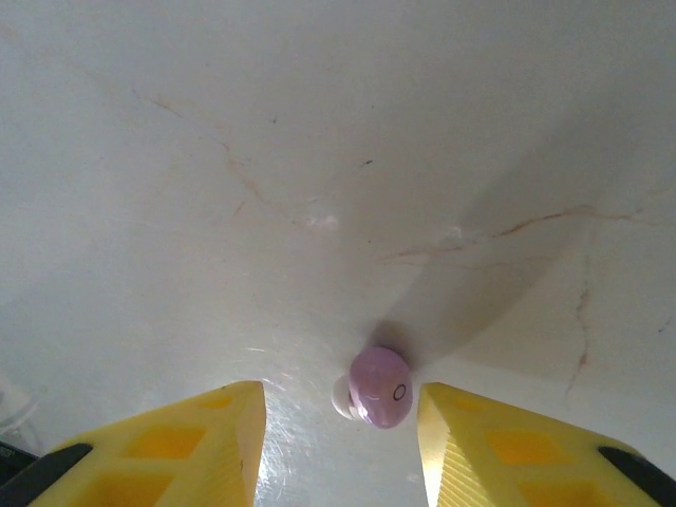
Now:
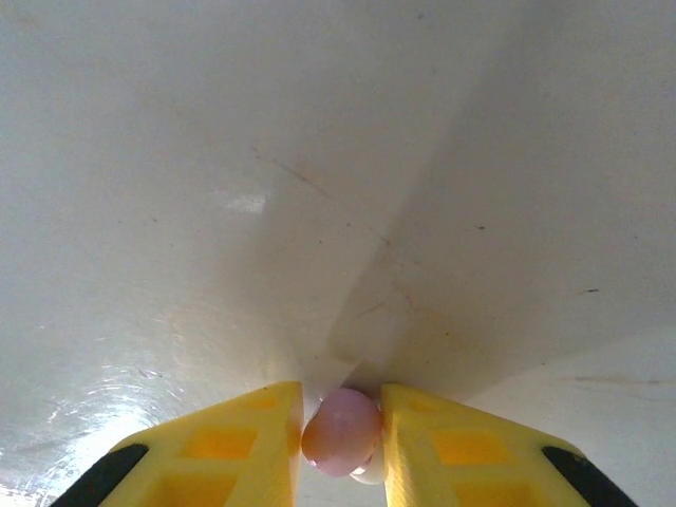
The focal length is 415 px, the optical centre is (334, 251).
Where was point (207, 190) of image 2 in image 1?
[121, 125]
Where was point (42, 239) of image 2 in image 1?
[53, 183]
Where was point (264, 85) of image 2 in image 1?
[124, 42]
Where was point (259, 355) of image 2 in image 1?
[190, 261]
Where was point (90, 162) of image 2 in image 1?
[61, 118]
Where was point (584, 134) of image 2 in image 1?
[298, 28]
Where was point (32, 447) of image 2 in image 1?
[92, 375]
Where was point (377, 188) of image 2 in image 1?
[204, 101]
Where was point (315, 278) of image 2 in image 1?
[197, 184]
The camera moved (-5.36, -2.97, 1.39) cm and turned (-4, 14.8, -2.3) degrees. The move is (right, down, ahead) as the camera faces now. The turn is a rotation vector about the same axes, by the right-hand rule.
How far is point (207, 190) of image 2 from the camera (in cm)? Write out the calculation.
Same point in image 1: (121, 125)
Lens distortion: small
With the camera's turn undone = (121, 125) rotated by (4, -14.8, 2.3) degrees = (-41, 51)
Parallax in x = -41 - 207 = -248 px
Pixels from centre = -41 - 334 = -375 px
Depth = (focal length * move right - pixels from centre * move ahead) / parallax = (415 * (-5.36) - (-375) * 1.39) / (-248) = (-2224.4 - (-521.25)) / (-248) = -1703.15 / (-248) = 6.9 cm
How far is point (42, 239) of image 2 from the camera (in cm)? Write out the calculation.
Same point in image 1: (53, 183)
Lens distortion: small
With the camera's turn undone = (53, 183) rotated by (4, -14.8, 2.3) degrees = (-145, 114)
Parallax in x = -145 - 42 = -187 px
Pixels from centre = -145 - 334 = -479 px
Depth = (focal length * move right - pixels from centre * move ahead) / parallax = (415 * (-5.36) - (-479) * 1.39) / (-187) = (-2224.4 - (-665.81)) / (-187) = -1558.59 / (-187) = 8.3 cm
